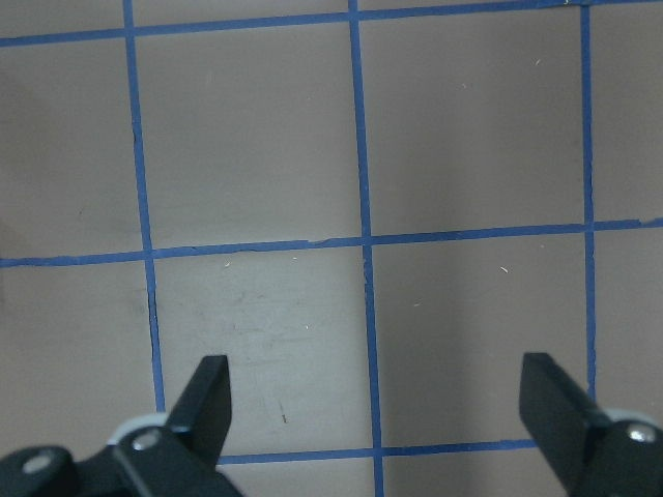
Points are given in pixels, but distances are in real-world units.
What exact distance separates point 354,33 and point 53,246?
40.3 cm

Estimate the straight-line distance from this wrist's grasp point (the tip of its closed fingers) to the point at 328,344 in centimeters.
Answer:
38.5

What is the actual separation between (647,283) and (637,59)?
0.786ft

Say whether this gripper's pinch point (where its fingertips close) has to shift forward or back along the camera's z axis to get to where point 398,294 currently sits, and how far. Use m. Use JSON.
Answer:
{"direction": "forward", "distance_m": 0.373}

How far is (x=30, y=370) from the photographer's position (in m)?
0.545

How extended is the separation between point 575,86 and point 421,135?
17.1 cm

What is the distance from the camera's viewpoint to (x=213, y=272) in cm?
53.4

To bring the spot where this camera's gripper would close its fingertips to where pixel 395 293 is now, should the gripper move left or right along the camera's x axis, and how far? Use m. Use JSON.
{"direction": "right", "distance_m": 0.049}

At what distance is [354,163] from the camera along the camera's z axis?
0.523 m

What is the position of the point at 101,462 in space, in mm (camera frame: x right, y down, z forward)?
(-50, 45, 100)

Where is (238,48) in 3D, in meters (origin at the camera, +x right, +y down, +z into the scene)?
(-0.108, -0.212, 0.516)

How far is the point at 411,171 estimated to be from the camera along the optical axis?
0.523 meters

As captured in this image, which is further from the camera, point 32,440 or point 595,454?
point 32,440

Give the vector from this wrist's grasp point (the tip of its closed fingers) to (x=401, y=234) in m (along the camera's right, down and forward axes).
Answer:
(0.055, -0.052, 0.368)

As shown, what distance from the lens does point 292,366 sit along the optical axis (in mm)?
540

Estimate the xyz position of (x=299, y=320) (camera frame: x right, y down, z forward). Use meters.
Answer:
(-0.044, 0.081, 0.536)

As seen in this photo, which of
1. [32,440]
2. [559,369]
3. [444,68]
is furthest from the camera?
[32,440]

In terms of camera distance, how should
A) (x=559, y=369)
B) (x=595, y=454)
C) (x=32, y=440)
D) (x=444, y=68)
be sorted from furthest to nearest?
(x=32, y=440) → (x=444, y=68) → (x=559, y=369) → (x=595, y=454)

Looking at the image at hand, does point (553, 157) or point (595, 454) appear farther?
point (553, 157)

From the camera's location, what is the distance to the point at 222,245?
53.1 cm

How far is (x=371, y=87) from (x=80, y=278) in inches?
15.03

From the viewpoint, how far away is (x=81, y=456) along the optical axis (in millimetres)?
551

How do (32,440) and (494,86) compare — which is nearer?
(494,86)

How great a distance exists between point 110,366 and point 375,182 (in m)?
0.360

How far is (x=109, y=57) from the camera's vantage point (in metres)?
0.519

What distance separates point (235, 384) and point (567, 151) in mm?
443

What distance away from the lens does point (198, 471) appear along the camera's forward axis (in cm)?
8.3
